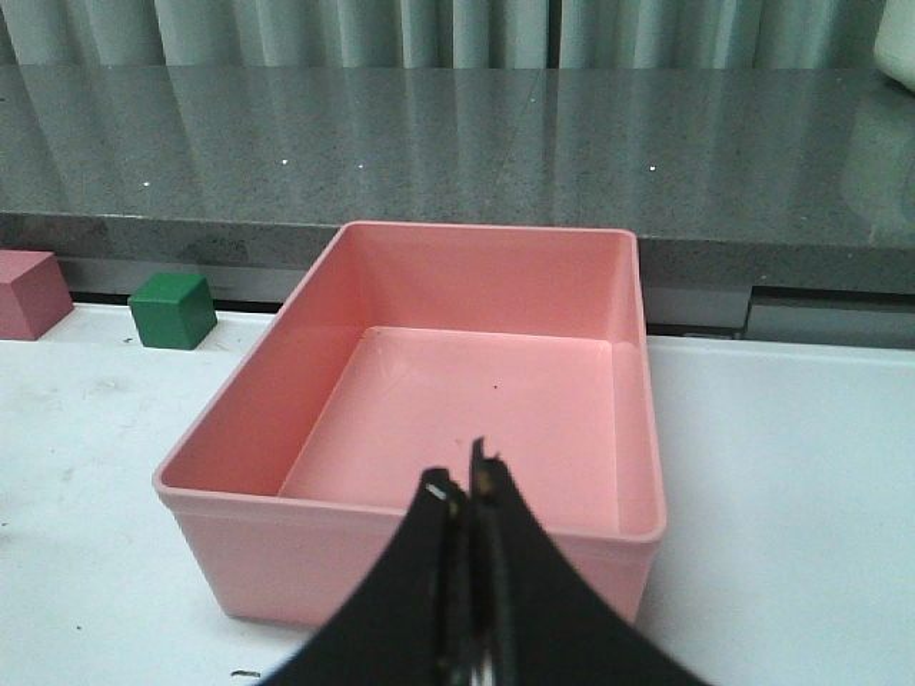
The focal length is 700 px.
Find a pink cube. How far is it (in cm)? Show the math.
Position in the image: (36, 300)
Edge pixels: (36, 252), (36, 339)
Size in pixels = 339 - 252 = 87 px
True size ≈ 8.0 cm
Distance from the camera = focal length * true size / size in pixels = 700 * 8.0 / 87 = 64.4 cm
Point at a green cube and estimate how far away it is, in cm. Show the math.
Position in the image: (173, 310)
Edge pixels: (172, 273), (172, 348)
Size in pixels = 348 - 273 = 75 px
True size ≈ 6.7 cm
Distance from the camera = focal length * true size / size in pixels = 700 * 6.7 / 75 = 62.5 cm
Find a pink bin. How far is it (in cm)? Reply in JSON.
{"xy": [423, 339], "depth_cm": 61.2}
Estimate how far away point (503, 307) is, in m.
0.599
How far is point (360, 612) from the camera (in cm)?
7.4
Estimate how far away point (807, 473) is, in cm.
46.8
